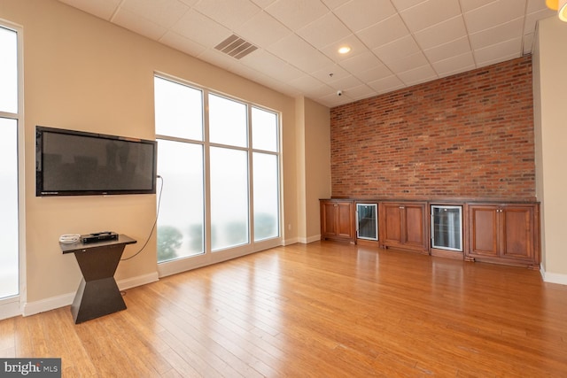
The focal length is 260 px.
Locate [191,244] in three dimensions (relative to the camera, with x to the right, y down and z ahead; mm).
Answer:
(-1529, 930, 4273)

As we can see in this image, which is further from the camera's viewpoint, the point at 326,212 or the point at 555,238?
the point at 326,212

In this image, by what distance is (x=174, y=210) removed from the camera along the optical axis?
4055mm

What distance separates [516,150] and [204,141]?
215 inches

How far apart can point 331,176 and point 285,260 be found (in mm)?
3074

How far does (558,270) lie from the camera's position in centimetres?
336

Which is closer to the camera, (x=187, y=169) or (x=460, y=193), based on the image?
(x=187, y=169)

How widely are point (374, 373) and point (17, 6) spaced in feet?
15.8

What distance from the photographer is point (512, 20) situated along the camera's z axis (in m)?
3.43

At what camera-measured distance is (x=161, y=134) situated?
3.93 meters

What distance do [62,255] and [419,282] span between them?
446 centimetres

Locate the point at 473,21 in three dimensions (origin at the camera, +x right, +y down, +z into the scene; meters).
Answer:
(2.57, -2.26, 3.46)

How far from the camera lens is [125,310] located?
282 cm

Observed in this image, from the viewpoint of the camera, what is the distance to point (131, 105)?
139 inches

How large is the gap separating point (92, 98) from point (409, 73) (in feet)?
17.3

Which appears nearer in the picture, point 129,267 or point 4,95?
point 4,95

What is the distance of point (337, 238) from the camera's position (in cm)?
630

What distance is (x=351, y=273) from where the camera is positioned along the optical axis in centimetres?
390

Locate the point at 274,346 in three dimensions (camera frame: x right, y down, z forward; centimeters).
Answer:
(-8, 131, 212)

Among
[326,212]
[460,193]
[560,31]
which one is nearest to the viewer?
[560,31]

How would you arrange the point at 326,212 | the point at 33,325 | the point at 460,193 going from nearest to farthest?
the point at 33,325 → the point at 460,193 → the point at 326,212

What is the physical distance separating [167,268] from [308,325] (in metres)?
2.50

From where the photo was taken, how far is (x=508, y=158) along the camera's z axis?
4551 millimetres
